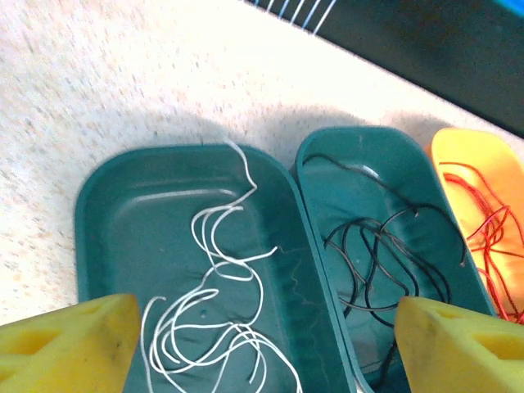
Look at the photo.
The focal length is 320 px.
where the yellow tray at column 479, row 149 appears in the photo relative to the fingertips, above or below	above
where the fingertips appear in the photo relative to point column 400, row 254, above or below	below
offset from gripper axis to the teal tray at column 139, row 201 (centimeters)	10.9 left / 5.4 down
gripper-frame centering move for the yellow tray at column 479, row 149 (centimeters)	28.2 right / 6.3 down
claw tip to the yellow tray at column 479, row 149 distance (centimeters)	44.7
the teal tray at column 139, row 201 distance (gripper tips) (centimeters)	20.9
